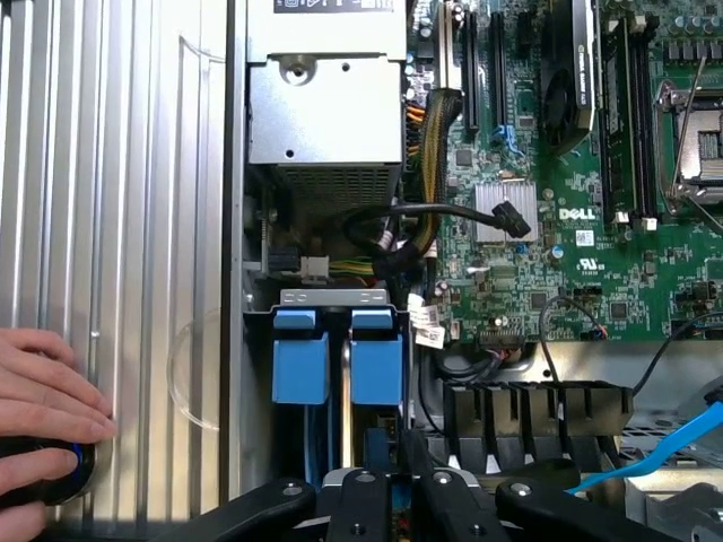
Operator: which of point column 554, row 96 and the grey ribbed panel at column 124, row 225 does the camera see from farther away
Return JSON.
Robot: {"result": "grey ribbed panel at column 124, row 225"}
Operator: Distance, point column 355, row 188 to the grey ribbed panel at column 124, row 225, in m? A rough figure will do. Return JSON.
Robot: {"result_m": 0.23}
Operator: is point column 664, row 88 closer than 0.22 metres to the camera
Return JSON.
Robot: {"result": false}
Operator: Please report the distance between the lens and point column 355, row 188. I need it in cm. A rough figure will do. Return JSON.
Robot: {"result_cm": 21}
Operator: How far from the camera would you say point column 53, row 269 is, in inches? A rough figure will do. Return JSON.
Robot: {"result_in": 14}
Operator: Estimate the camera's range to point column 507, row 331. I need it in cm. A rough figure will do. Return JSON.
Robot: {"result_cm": 32}
